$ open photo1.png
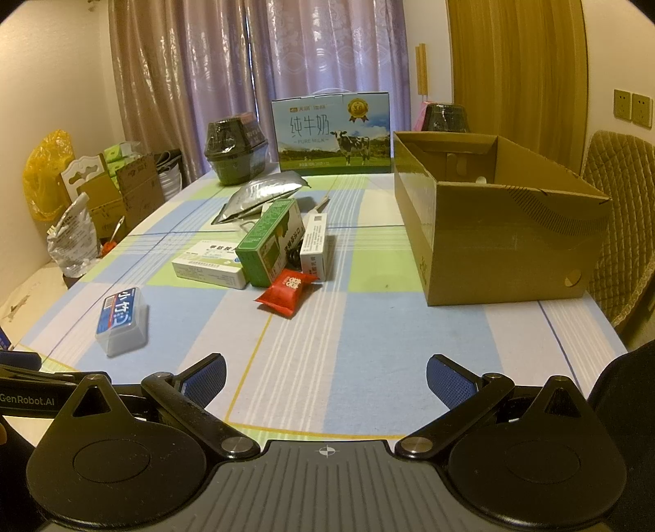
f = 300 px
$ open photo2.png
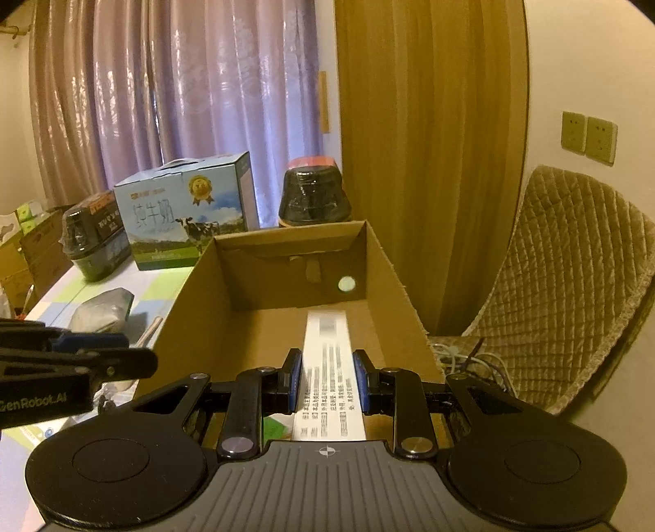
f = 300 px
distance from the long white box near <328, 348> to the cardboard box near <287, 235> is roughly 28.6 centimetres
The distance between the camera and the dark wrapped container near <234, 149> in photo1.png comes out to 64.7 centimetres.
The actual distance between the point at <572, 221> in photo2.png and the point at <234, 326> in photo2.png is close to 64.5 centimetres.
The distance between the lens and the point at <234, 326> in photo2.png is 41.7 centimetres.
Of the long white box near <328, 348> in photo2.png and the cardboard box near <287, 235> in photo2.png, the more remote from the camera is the cardboard box.
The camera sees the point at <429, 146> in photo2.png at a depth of 62.6 centimetres.
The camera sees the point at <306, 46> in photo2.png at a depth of 105.9 centimetres.
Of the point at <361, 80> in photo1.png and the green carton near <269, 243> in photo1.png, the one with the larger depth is the point at <361, 80> in photo1.png.
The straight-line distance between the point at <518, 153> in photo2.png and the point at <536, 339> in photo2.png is 47.0 centimetres.
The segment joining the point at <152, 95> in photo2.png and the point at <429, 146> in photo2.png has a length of 131.7 centimetres.
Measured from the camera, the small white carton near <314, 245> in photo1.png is 34.7 centimetres away.
